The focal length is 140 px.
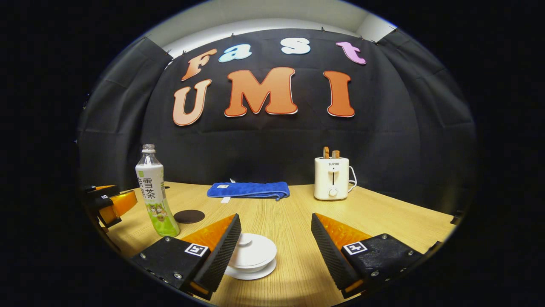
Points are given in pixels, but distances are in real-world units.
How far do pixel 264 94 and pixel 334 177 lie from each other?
58.0cm

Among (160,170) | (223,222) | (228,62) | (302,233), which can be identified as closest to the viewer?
(223,222)

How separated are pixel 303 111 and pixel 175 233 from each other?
2.510ft

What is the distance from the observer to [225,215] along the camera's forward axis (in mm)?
365

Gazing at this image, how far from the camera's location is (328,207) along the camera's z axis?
40.8cm

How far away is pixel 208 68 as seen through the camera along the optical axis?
0.644 m

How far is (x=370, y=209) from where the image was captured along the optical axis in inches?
12.67

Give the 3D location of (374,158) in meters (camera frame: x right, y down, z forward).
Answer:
(0.608, 0.011, 0.659)

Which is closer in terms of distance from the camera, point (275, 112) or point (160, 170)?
point (160, 170)

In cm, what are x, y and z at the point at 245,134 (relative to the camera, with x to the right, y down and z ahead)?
(-14.2, -13.6, 70.5)

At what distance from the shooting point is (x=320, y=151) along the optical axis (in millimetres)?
709

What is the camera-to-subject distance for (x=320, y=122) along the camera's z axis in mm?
684

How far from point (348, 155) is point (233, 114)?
695 millimetres

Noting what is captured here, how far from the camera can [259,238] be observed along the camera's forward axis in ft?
0.509

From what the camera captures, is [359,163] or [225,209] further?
[359,163]

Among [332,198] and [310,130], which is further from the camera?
[310,130]

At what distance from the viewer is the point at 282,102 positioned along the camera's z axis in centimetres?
67.3

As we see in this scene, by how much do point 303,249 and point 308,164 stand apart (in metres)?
0.557

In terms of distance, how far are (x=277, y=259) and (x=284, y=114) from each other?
684 millimetres

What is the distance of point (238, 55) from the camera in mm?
634

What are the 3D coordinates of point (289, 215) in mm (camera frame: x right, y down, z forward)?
(50, 200, 377)

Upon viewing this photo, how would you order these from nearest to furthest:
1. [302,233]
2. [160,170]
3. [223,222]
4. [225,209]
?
1. [223,222]
2. [160,170]
3. [302,233]
4. [225,209]

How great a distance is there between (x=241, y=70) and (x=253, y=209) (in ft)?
2.702
